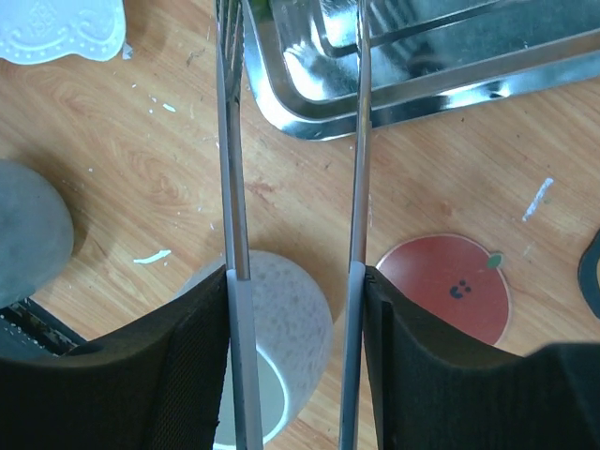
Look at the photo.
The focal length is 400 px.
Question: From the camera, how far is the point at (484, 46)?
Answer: The camera is separated from the point at (484, 46) by 19.4 cm.

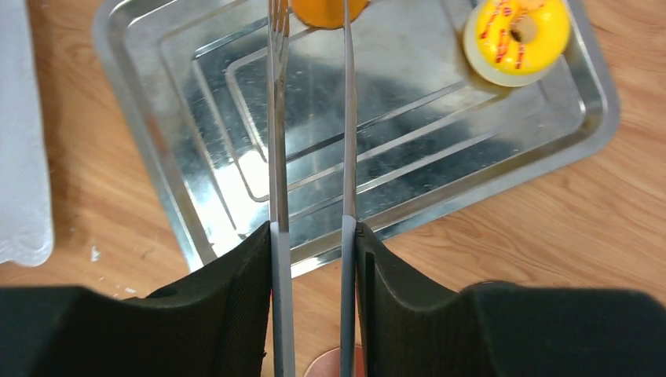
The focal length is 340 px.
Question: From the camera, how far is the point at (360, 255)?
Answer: The camera is separated from the point at (360, 255) by 11.1 cm.

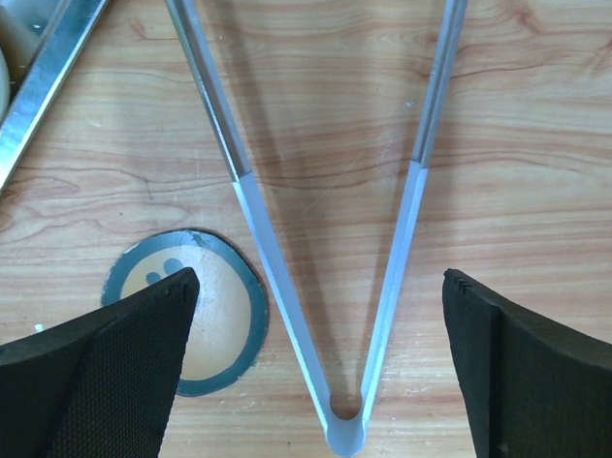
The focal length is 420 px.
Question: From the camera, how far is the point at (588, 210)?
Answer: The camera is separated from the point at (588, 210) by 18.4 cm.

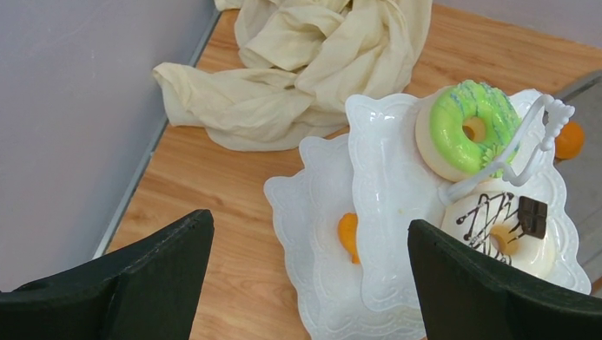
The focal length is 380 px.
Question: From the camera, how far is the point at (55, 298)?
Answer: The camera is separated from the point at (55, 298) by 6.3 cm.

